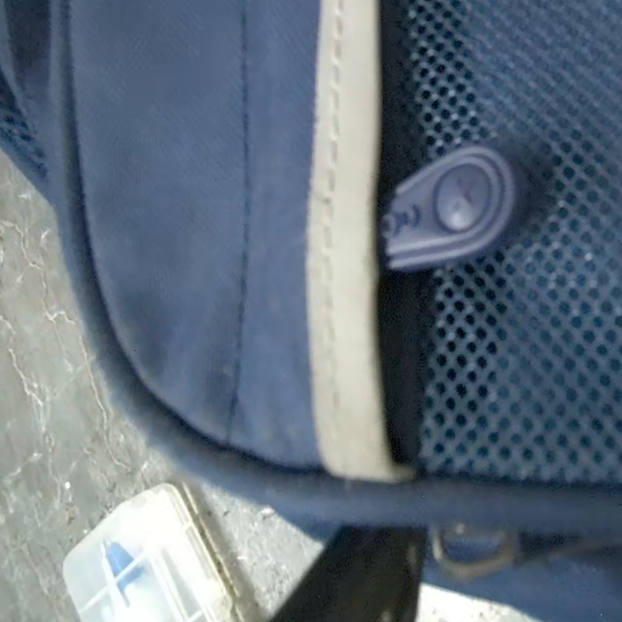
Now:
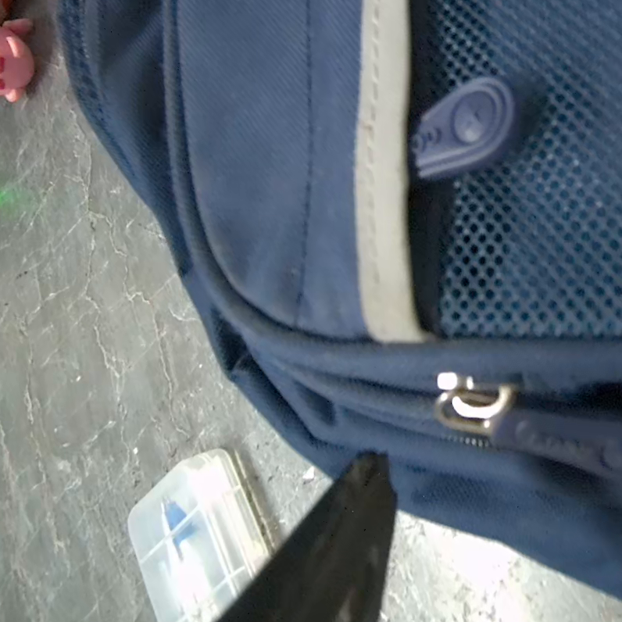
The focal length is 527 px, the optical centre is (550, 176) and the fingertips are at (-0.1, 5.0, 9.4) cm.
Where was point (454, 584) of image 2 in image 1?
[431, 619]
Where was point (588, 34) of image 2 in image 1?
[601, 93]
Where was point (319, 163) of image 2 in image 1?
[258, 232]
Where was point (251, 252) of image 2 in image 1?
[169, 337]
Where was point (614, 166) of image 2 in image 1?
out of view
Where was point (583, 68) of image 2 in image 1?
[596, 136]
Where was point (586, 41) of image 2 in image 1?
[598, 101]
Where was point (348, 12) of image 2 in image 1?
[299, 43]
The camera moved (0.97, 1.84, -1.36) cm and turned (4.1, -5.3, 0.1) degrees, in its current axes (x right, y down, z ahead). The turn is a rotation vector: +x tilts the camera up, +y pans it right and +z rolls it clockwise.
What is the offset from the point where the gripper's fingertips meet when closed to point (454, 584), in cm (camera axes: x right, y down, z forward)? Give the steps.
In image 1: (431, 619)
Lens distortion: small
With the camera's turn undone = (431, 619) rotated by (-4.1, 5.3, -0.1) degrees = (476, 679)
Shift in y = 679 − 584 = 95 px
Pixels from centre = 679 − 176 = 503 px
Depth = (focal length × move down − pixels from centre × move ahead) / shift = (527 × 1.84 − 503 × (-1.36)) / 95 = (969.68 − (-684.08)) / 95 = 1653.76 / 95 = 17.4 cm
Right of the camera ≈ -3.1 cm
Down from the camera ≈ 12.7 cm
Offset = (right, down, depth) − fingertips = (-3.1, 12.7, 17.4) − (-0.1, 5.0, 9.4) = (-3.0, 7.7, 8.0) cm
Between the fingers? no
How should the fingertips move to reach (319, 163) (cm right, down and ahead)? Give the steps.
In image 1: (258, 232)
Lens distortion: small
With the camera's turn undone = (258, 232) rotated by (-4.1, 5.3, -0.1) degrees = (316, 268)
Shift in y = 268 − 163 = 105 px
Pixels from centre = 268 − 176 = 92 px
Depth = (focal length × move down − pixels from centre × move ahead) / shift = (527 × 1.84 − 92 × (-1.36)) / 105 = (969.68 − (-125.12)) / 105 = 1094.8 / 105 = 10.4 cm
Right of the camera = (x − centre x) × depth / focal length = (319 − 550) × 10.4 / 527 = -4.6 cm
Down from the camera = (y − centre y) × depth / focal length = (163 − 176) × 10.4 / 527 = -0.3 cm
Offset = (right, down, depth) − fingertips = (-4.6, -0.3, 10.4) − (-0.1, 5.0, 9.4) = (-4.5, -5.3, 1.0) cm
Between the fingers? no
